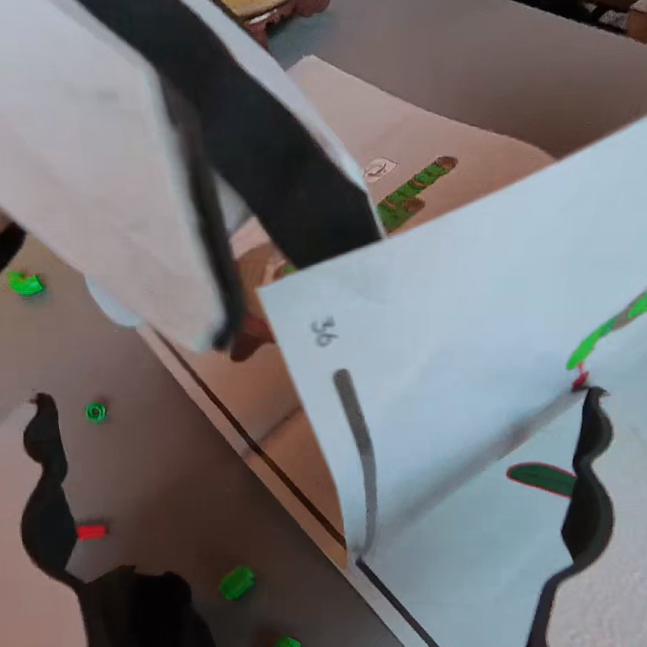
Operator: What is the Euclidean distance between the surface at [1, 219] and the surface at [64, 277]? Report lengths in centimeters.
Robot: Roughly 18.6 centimeters in a straight line.
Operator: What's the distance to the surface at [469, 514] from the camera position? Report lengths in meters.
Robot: Depth: 0.186 meters.
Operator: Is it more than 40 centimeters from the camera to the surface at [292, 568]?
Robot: no
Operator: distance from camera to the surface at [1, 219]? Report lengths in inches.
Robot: Estimated at 5.6 inches.
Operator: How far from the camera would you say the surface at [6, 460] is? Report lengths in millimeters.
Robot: Approximately 101 millimeters.
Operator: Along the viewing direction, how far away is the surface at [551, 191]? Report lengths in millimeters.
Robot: Its depth is about 89 millimeters.
